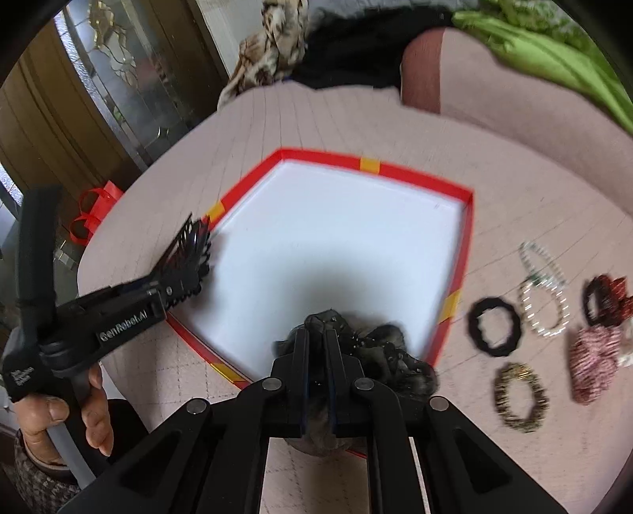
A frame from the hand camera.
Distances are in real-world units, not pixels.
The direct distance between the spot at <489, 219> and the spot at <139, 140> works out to 112.9 centimeters.
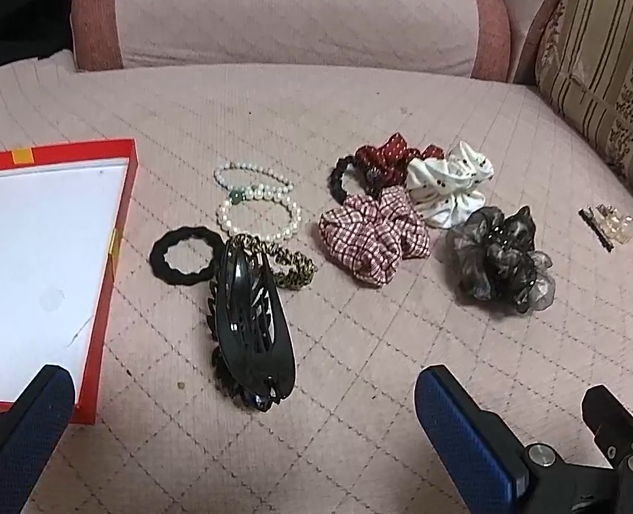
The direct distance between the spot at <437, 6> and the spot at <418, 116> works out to 27.7 centimeters.
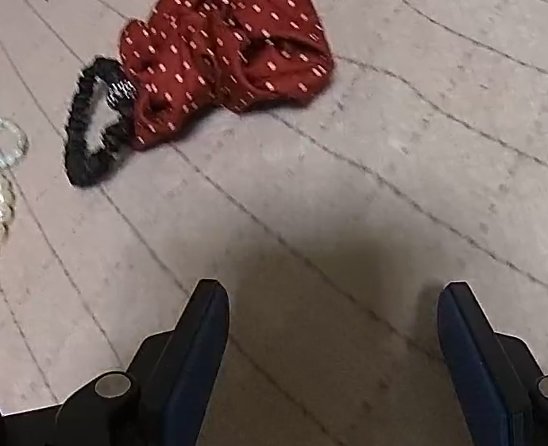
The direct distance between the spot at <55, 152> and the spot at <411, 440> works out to 19.5 centimeters.
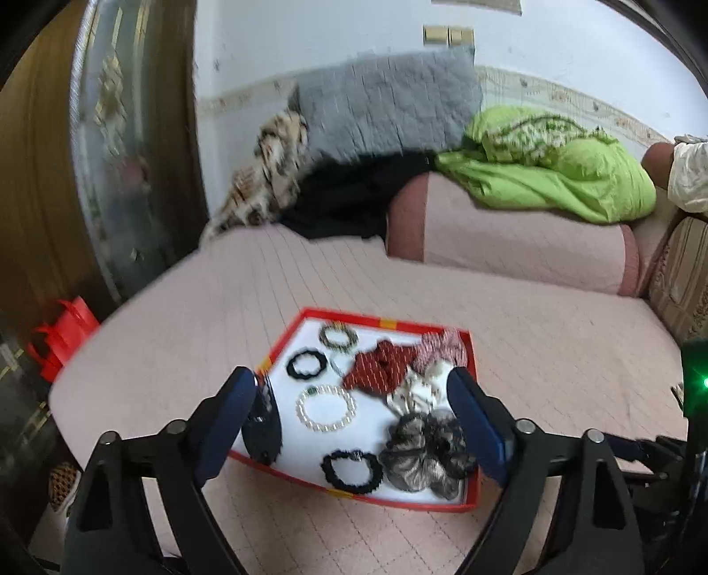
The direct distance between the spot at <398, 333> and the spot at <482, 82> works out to 81.3 centimeters.
